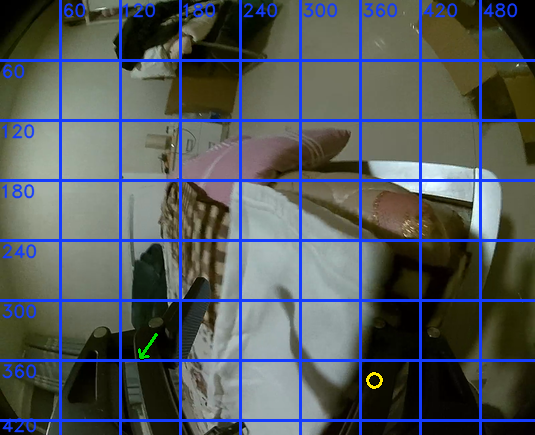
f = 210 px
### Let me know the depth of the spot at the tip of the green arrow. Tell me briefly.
Looks like 5.0 cm.

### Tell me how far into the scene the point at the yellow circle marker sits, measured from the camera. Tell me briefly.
About 4.4 cm from the camera.

